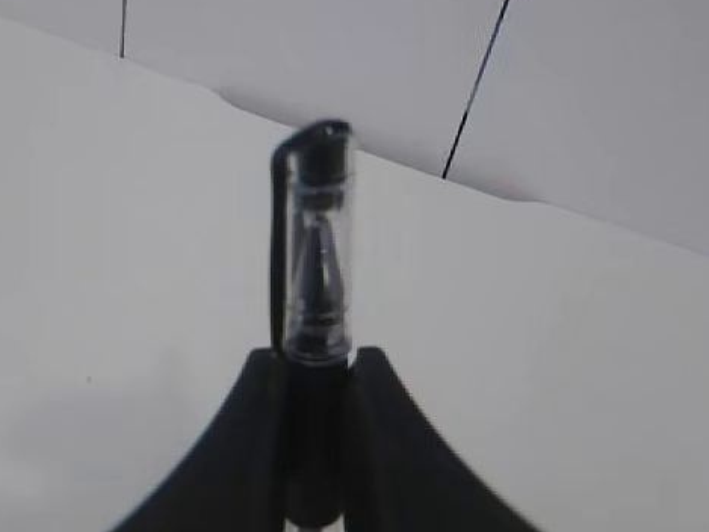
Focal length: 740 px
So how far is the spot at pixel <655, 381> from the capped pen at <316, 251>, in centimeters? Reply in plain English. Around 58.2 cm.
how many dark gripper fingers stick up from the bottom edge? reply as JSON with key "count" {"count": 2}
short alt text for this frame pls Pen-like object with clear section in dark gripper
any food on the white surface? No, none visible
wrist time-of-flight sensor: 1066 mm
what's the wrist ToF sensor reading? The wrist ToF sensor reads 1066 mm.
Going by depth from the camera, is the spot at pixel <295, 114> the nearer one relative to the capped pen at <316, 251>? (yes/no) No.
